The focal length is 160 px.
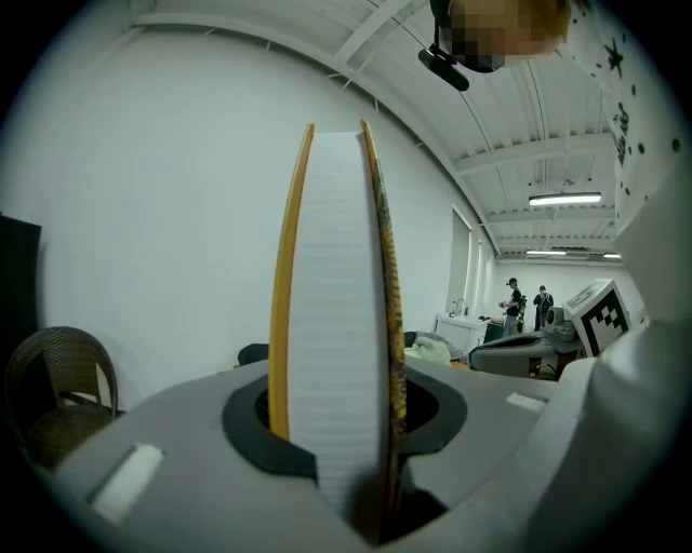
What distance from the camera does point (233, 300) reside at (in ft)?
2.16

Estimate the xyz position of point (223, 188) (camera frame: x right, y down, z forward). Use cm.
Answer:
(-56.3, -39.4, 60.0)

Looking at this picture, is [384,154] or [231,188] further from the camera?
[384,154]

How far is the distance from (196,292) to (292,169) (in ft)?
2.56

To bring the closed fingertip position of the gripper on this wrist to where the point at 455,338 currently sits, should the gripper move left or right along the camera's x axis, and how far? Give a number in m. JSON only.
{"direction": "right", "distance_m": 1.183}

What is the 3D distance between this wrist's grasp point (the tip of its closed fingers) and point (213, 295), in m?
0.78

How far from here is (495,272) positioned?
3.81 m

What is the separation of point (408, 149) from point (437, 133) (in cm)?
49.7

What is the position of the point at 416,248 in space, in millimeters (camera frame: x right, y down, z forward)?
(661, -225, 1417)

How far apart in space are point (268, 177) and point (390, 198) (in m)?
0.91

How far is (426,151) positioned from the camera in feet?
5.10

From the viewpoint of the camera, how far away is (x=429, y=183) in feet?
5.13

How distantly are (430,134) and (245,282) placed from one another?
86.14 inches

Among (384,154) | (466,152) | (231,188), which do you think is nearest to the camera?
(231,188)

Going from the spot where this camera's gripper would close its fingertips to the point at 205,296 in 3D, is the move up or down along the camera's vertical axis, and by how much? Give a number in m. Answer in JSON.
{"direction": "down", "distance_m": 0.050}

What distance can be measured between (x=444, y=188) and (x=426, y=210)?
716 mm

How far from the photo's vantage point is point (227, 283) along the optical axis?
644 mm

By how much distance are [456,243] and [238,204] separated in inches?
102.65

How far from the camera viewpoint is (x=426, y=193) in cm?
151.6

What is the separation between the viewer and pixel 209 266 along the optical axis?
1.951 ft

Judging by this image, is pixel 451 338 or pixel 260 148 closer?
pixel 260 148

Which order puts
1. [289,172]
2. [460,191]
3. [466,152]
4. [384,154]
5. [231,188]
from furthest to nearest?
1. [460,191]
2. [466,152]
3. [384,154]
4. [289,172]
5. [231,188]

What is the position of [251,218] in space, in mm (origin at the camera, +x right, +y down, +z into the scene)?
(-444, -260, 691)

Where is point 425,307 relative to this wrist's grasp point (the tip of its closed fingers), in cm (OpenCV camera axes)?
(82.2, 29.9, 144.9)

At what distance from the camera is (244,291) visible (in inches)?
27.14

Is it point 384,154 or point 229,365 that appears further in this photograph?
point 384,154

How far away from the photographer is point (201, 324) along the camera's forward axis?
0.57 meters
